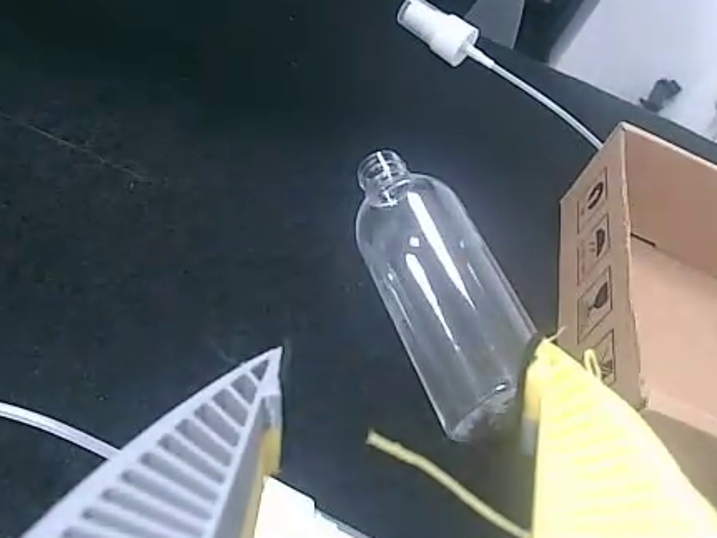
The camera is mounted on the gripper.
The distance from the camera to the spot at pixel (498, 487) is 25 cm.
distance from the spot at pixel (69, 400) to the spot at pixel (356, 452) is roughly 9 cm
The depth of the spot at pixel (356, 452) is 24 cm.
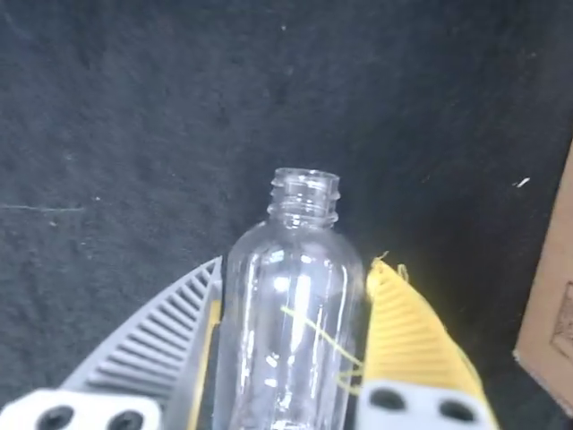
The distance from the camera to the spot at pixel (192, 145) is 14 cm.
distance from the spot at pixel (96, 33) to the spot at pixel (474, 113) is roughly 13 cm
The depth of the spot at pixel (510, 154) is 15 cm.
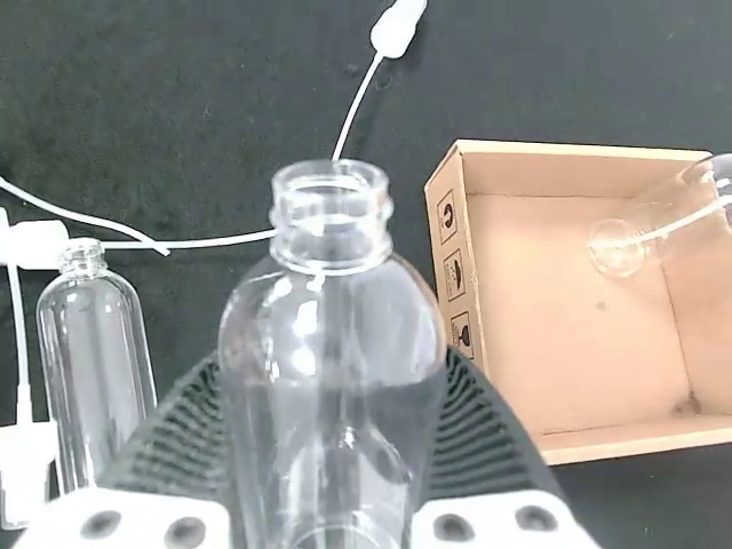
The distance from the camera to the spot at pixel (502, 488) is 8 cm.
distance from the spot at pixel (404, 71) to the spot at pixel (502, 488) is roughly 26 cm
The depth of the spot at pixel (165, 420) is 9 cm.
